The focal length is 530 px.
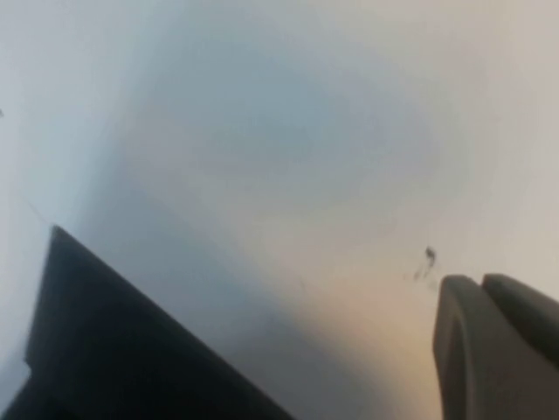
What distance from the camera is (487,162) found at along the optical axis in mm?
191

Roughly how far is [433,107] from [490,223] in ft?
0.154

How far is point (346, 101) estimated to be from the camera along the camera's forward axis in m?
0.202

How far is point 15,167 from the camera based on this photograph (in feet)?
0.767

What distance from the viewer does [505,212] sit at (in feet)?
0.622

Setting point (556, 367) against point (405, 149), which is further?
point (405, 149)

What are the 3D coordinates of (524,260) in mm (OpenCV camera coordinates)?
(87, 14, 188)

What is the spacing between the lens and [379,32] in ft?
0.645

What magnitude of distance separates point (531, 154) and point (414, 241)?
50 millimetres

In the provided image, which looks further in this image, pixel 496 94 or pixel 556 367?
pixel 496 94

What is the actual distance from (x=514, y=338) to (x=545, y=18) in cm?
14.9

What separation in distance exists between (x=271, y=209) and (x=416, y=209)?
5.5 centimetres

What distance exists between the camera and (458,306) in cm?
9.9

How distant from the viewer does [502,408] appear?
6.6cm

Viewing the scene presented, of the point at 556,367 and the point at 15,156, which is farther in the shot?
the point at 15,156

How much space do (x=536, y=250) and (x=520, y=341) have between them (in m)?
0.112

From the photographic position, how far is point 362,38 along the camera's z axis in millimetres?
199

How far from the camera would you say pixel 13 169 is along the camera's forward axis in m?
0.234

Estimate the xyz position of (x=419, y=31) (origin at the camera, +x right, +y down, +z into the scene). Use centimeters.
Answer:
(5.2, -7.0, 19.6)

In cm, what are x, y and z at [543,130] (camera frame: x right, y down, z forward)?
(9.4, -3.2, 18.8)

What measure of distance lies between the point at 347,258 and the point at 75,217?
11.7 centimetres
